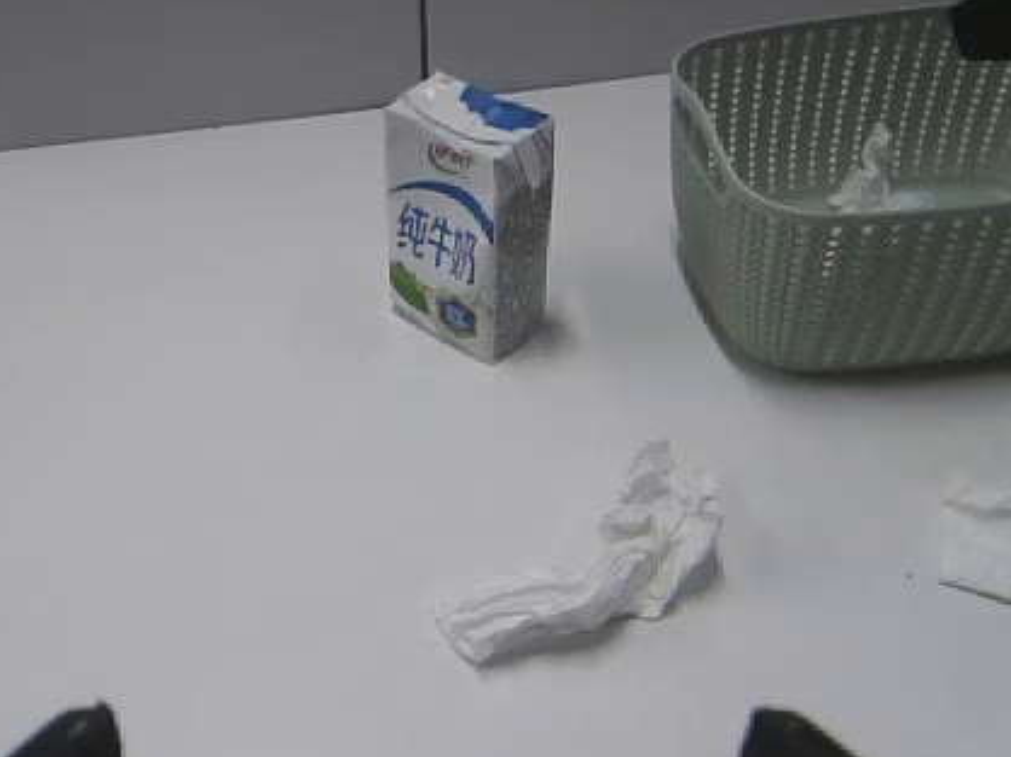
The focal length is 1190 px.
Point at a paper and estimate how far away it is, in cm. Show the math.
Pixel: (663, 518)
Endpoints: (495, 657), (713, 483)
Apparent size = √((713 - 495)² + (657 - 483)²) = 279 px
Real size ≈ 10.3 cm
Depth = focal length · real size / apparent size = 1190 · 10.3 / 279 = 43.9 cm
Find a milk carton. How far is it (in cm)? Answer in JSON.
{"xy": [470, 153], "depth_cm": 45.7}
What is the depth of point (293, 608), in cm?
43.8
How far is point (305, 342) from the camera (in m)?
0.55
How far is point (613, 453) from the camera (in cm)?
48.9
